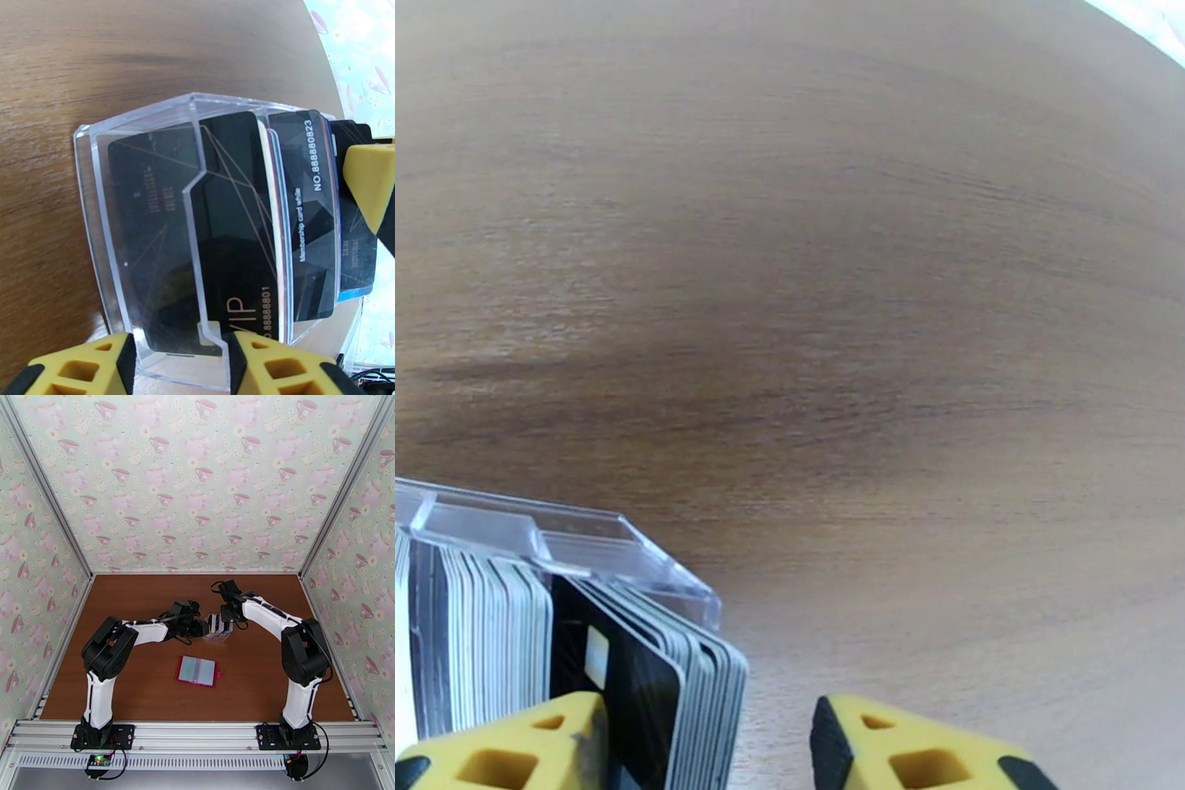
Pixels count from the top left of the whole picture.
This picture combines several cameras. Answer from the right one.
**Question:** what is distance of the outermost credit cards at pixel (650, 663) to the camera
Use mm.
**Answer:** 81 millimeters

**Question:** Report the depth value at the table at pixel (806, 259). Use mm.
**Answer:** 171 millimeters

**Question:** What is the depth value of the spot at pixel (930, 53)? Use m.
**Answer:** 0.192 meters

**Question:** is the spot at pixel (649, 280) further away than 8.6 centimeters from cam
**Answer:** Yes

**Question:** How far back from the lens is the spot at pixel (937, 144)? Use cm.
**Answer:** 18.7 centimeters

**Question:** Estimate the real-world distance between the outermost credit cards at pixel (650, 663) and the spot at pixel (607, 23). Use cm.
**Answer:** 21.1 centimeters

